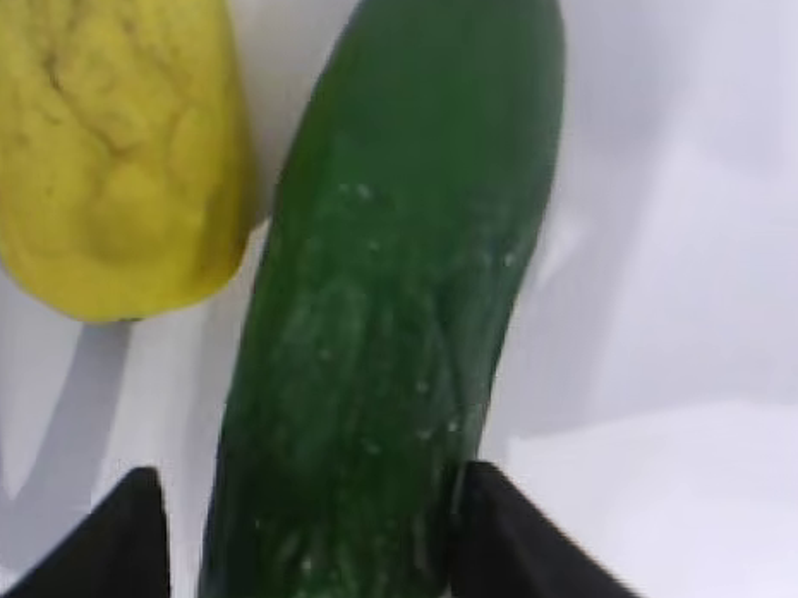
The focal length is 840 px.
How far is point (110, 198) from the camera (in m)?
0.114
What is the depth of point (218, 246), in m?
0.127
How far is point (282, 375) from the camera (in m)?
0.103
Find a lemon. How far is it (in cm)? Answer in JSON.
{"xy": [86, 128], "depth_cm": 11.3}
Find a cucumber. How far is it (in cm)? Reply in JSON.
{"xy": [397, 306], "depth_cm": 9.9}
